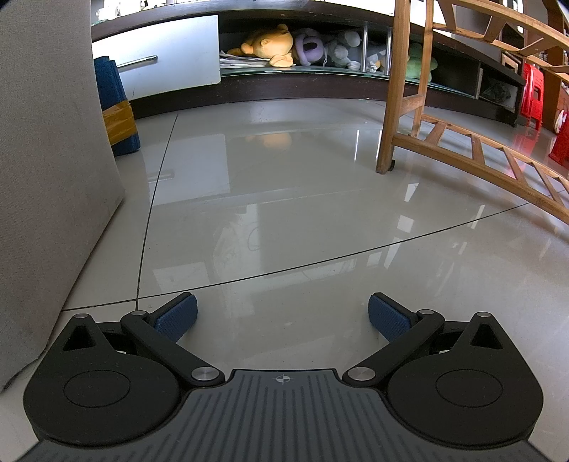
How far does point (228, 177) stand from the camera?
1.081ft

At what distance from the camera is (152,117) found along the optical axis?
61.3 centimetres

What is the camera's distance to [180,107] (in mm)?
635

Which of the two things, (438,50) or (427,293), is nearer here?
(427,293)

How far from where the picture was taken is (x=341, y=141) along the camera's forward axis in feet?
1.423

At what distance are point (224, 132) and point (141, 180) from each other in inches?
7.81

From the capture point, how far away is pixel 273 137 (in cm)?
44.4

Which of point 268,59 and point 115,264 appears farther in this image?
point 268,59

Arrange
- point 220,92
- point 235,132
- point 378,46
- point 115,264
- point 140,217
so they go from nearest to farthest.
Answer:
point 115,264
point 140,217
point 235,132
point 220,92
point 378,46

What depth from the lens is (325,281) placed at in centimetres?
19.9

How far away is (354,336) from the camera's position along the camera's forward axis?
160mm

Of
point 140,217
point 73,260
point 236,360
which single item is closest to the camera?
point 236,360

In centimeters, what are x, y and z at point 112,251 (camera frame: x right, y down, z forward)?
(-16.4, 1.7, 22.0)

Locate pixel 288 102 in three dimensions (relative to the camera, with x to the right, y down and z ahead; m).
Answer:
(0.015, -0.369, 0.686)

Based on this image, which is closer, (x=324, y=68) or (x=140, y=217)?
(x=140, y=217)

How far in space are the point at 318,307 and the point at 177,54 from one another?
2.208ft

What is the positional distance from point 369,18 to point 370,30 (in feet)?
0.571

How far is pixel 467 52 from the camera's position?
2.233 ft

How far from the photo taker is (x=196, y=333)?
0.161 m

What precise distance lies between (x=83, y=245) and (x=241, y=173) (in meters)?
0.211

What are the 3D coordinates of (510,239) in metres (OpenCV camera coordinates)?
(0.276, 0.007, 0.238)

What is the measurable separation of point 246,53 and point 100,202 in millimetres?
777

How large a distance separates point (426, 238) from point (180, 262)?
230 mm
